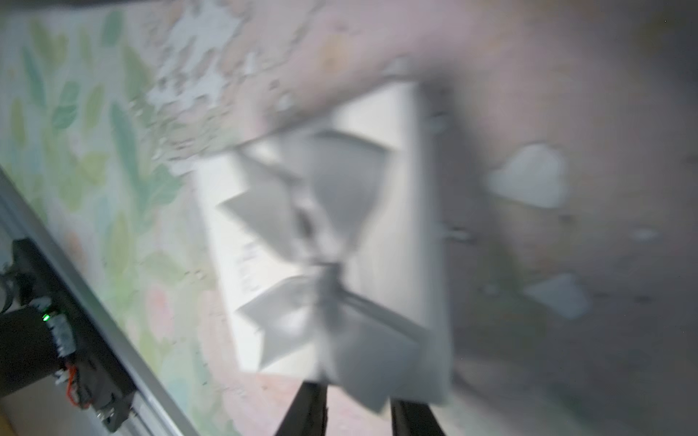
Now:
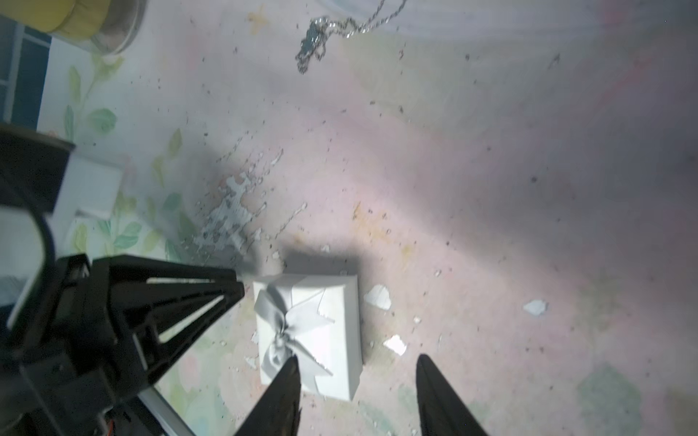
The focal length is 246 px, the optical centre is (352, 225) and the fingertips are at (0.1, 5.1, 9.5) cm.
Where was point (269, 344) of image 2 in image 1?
[275, 290]
